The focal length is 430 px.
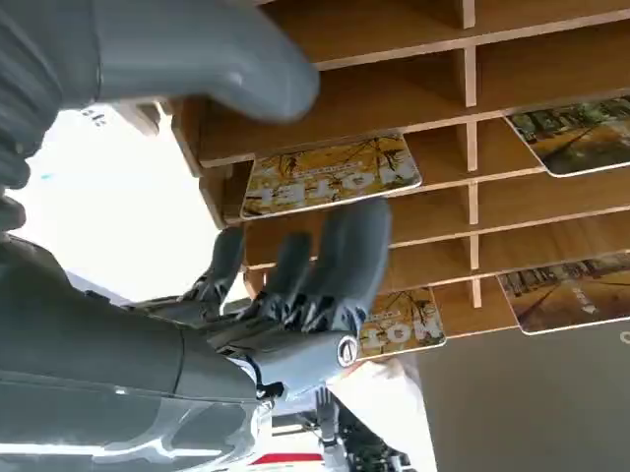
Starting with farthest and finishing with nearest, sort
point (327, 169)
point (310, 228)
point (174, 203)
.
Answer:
point (174, 203) → point (310, 228) → point (327, 169)

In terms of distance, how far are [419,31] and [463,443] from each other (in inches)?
10.52

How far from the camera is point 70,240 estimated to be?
347mm

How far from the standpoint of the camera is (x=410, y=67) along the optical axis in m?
0.160

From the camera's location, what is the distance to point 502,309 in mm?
203

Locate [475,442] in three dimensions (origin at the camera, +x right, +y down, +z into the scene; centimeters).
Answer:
(11.0, 14.1, 28.6)

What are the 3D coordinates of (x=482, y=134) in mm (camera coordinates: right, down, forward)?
(66, -40, 167)

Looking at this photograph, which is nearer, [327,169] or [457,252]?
[327,169]

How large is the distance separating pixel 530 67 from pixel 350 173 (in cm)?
7.9

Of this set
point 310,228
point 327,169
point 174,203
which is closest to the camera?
point 327,169

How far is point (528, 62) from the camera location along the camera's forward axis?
153mm

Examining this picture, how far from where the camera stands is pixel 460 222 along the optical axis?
0.580ft

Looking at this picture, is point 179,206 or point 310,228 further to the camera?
point 179,206

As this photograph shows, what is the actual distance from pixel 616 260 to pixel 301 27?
0.521 ft

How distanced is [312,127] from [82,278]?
1.172 ft

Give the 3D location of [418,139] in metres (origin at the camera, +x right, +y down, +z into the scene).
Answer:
(0.042, -0.039, 0.172)

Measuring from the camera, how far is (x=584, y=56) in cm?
14.9

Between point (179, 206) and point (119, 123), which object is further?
point (179, 206)

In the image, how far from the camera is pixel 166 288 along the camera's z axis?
1.536 feet

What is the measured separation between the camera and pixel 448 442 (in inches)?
11.46

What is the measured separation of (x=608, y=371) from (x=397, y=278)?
0.672ft

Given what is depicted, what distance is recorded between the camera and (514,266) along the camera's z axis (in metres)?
0.187

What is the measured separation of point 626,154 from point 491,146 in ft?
0.171
